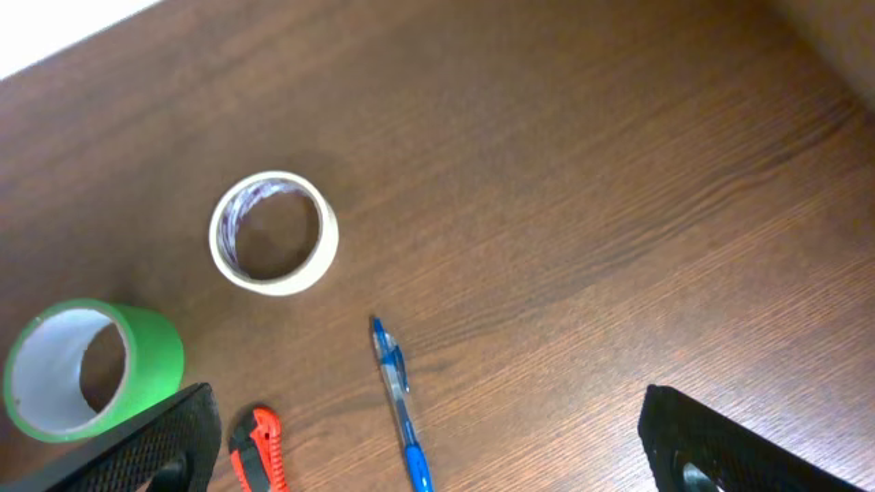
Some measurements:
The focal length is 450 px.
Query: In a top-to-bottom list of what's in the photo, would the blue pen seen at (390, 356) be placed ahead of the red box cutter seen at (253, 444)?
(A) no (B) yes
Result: B
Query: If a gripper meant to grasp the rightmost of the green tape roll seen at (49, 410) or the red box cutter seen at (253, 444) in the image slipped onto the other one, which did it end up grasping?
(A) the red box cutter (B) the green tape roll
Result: B
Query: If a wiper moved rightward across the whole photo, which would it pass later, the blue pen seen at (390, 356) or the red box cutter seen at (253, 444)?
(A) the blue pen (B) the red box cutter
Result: A
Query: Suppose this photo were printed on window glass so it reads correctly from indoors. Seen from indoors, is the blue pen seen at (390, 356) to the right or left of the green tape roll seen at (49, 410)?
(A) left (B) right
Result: B
